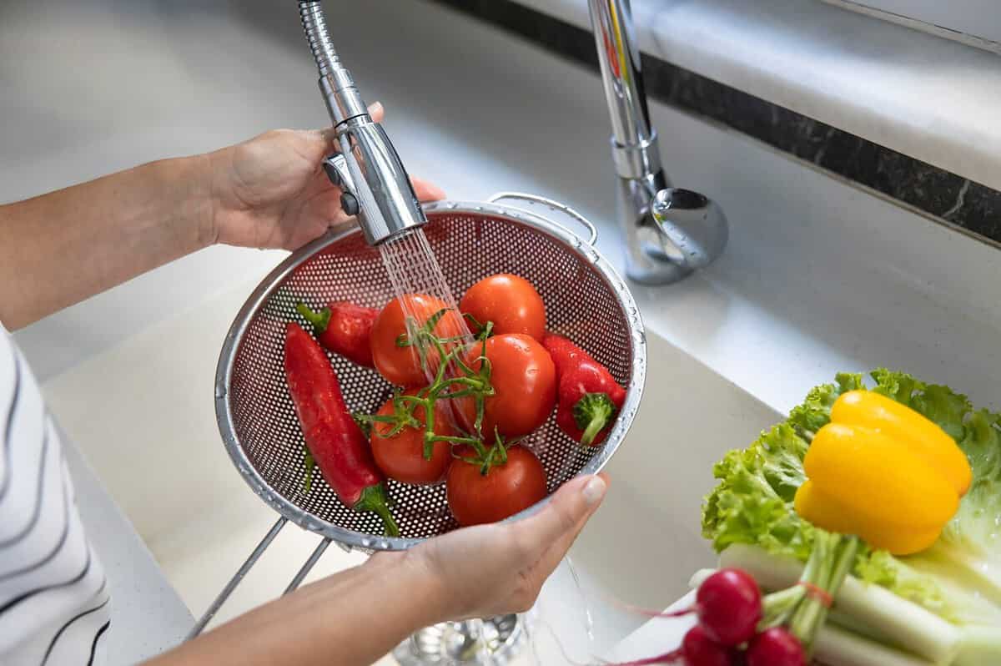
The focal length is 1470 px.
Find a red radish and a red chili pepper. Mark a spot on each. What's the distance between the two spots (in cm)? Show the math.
Red radish: pixel (729, 606), depth ≈ 64.6 cm
Red chili pepper: pixel (331, 429), depth ≈ 90.3 cm
Difference in the image plane ≈ 21.3 cm
Depth difference = 90.3 − 64.6 = 25.7 cm
Straight-line distance = √(difference in the image plane² + depth difference²) = √(21.3² + 25.7²) = 33.4 cm
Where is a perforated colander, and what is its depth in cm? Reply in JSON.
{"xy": [362, 389], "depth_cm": 98.3}
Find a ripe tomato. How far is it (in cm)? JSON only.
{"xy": [514, 385], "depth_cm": 86.4}
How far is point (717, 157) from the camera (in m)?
1.07
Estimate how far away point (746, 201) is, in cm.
105.2
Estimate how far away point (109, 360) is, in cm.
109.1
